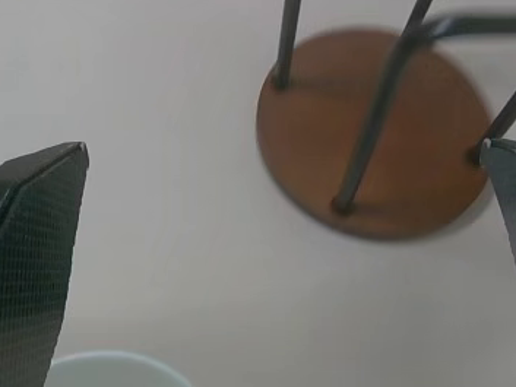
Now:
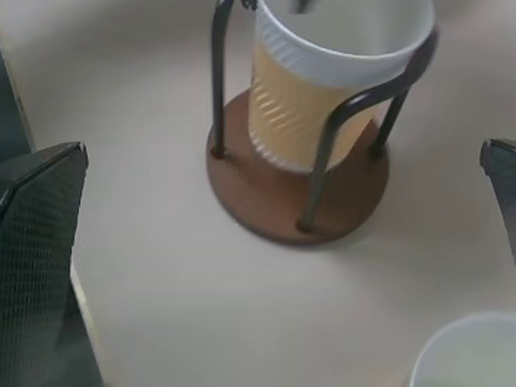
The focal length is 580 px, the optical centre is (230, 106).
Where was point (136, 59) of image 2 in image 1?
out of view
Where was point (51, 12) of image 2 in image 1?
out of view
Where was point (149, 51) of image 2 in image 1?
out of view
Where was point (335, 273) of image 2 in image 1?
out of view
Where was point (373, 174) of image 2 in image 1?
hidden
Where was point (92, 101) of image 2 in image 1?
out of view
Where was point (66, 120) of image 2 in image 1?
out of view
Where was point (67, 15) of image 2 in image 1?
out of view
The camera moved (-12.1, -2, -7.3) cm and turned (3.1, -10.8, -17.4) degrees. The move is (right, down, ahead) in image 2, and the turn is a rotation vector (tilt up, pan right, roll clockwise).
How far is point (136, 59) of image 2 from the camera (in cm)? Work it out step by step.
In image 1: out of view, so can't triangulate
Depth ≈ 37.4 cm
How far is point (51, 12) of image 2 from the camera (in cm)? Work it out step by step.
In image 1: out of view, so can't triangulate
Depth ≈ 39.6 cm
